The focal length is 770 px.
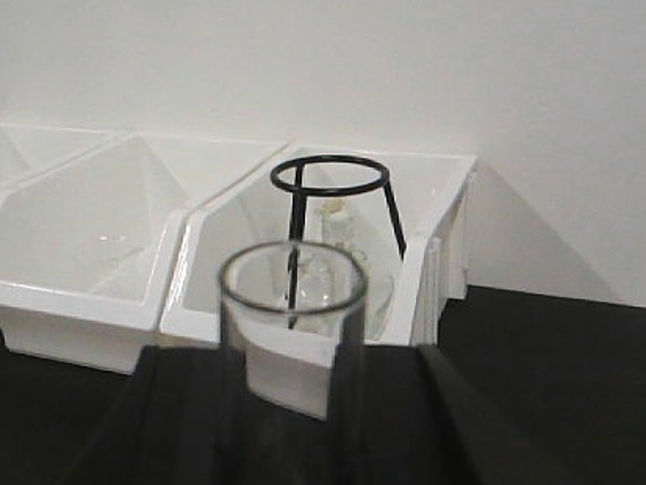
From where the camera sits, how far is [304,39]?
61.9cm

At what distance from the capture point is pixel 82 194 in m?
0.620

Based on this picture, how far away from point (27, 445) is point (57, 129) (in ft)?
1.195

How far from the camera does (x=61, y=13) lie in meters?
0.684

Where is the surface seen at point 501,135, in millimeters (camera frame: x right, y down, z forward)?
(136, -82, 596)

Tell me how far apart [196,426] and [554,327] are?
520mm

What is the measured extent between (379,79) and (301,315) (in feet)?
1.731

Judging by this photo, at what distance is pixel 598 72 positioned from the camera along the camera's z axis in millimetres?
557

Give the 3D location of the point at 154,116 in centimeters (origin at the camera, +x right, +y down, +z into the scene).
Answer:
(-15.4, -11.5, 69.3)

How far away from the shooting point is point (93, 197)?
633 mm

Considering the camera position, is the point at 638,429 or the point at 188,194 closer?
the point at 638,429

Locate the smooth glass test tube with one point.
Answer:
(293, 316)

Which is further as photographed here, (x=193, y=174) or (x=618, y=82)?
(x=193, y=174)

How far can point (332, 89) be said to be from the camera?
62.7 centimetres

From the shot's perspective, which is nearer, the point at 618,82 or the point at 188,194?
the point at 618,82

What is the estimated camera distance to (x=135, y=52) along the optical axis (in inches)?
26.54

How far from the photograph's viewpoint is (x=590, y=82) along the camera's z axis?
0.562 m

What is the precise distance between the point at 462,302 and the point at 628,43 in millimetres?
224
